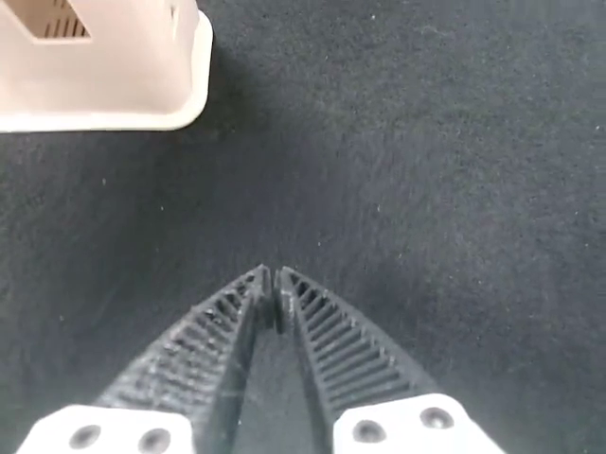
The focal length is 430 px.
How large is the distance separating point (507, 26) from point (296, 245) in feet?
0.517

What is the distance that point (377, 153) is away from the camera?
7.79 inches

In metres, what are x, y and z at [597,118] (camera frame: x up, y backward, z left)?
(0.048, -0.201, -0.140)

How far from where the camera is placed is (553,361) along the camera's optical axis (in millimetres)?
166

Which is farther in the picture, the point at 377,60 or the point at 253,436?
the point at 377,60

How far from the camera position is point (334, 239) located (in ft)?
0.607

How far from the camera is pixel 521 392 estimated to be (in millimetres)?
162

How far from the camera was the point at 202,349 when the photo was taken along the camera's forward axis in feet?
0.315

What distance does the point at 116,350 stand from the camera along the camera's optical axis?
0.173 metres

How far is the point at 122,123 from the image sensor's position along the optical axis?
0.674 feet

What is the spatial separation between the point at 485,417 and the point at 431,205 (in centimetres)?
8.5

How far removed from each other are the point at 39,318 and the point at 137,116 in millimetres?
98

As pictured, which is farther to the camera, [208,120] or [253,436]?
[208,120]

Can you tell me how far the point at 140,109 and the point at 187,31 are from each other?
0.135 feet

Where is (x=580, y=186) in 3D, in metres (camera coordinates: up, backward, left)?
(0.015, -0.189, -0.124)

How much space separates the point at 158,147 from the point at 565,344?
7.58 inches

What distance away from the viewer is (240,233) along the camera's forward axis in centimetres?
18.7

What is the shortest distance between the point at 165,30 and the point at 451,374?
0.170m

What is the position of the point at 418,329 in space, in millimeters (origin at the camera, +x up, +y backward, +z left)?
(-43, -172, -48)

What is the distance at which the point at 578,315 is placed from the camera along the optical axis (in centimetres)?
17.1

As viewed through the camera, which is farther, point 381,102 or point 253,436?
point 381,102
